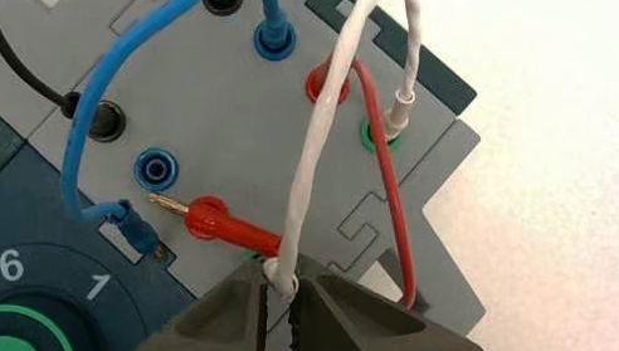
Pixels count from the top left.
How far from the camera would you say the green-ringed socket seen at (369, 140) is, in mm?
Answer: 173 millimetres
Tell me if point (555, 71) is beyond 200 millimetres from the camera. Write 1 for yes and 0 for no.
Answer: 1
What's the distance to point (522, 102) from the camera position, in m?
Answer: 0.272 metres
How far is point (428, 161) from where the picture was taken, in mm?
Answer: 176 millimetres
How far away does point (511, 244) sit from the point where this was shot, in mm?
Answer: 266 millimetres
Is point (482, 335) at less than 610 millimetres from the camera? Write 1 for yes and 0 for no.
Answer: 1
